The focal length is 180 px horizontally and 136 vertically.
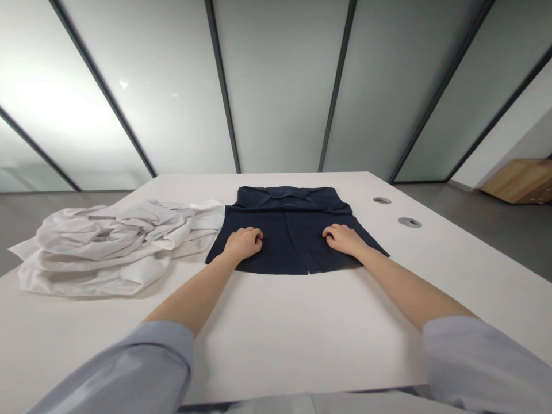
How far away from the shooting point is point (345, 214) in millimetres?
625

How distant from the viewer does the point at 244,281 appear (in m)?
0.390

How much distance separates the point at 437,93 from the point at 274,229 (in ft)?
7.741

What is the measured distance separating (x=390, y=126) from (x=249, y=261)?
221.5cm

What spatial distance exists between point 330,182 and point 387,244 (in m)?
0.497

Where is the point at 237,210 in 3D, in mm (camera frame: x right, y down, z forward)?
(-135, 17, 630)

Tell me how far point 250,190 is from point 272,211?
0.730 feet

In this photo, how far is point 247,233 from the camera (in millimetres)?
456

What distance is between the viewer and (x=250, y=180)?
0.908 meters

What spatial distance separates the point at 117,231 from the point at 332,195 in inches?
27.81

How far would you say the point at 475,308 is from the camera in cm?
35.2

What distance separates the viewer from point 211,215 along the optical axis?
0.597 metres

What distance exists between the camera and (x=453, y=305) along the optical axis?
281 millimetres

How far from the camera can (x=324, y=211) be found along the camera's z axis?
62.9cm

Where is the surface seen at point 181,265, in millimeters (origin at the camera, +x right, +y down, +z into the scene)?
(-232, 191, 444)

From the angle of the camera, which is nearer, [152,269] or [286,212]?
[152,269]

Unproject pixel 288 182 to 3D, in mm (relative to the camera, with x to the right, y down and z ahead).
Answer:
(63, -166, 903)

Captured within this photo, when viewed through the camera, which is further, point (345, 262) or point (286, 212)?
point (286, 212)

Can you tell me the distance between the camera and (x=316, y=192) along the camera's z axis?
78.4 centimetres

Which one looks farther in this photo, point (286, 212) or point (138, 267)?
point (286, 212)

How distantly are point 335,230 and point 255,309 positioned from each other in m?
0.298
